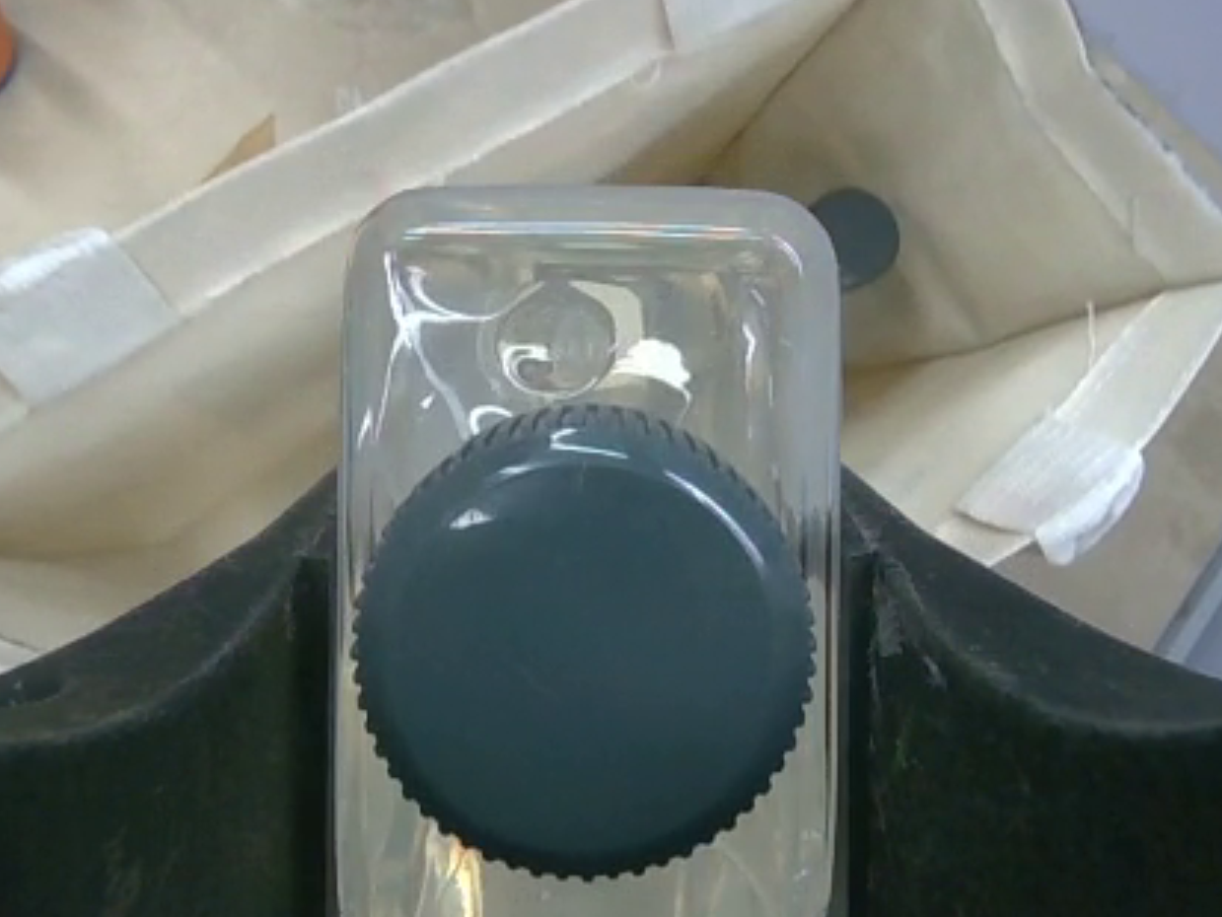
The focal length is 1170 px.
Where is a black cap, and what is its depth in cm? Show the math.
Position in the image: (590, 637)
Opposite edges: (409, 797), (757, 498)
Span in pixels = sqrt((757 - 409)^2 + (797 - 498)^2) = 459 px
True span: about 3.4 cm
Depth = focal length * true span / span in pixels = 1170 * 3.4 / 459 = 8.7 cm
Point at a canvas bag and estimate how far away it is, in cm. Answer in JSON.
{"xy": [122, 406], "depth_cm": 29.6}
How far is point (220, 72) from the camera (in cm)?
56.5
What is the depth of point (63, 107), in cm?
54.4
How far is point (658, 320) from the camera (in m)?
0.115
